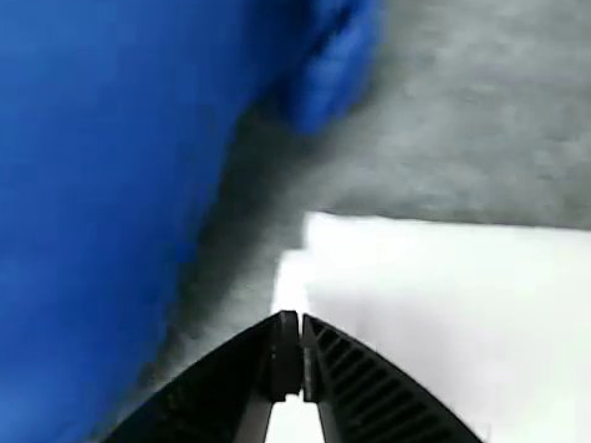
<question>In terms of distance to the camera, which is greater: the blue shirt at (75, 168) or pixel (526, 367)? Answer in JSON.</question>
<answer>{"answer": "pixel (526, 367)"}</answer>
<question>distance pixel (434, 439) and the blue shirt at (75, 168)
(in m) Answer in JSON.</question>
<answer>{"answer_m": 0.065}</answer>
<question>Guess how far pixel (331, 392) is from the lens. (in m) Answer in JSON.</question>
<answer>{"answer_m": 0.099}</answer>
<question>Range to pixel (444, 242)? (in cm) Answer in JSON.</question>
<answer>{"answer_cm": 13.2}</answer>
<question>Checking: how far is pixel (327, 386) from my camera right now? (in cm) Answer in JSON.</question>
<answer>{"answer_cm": 10.0}</answer>
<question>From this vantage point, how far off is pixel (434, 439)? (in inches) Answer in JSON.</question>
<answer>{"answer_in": 3.4}</answer>
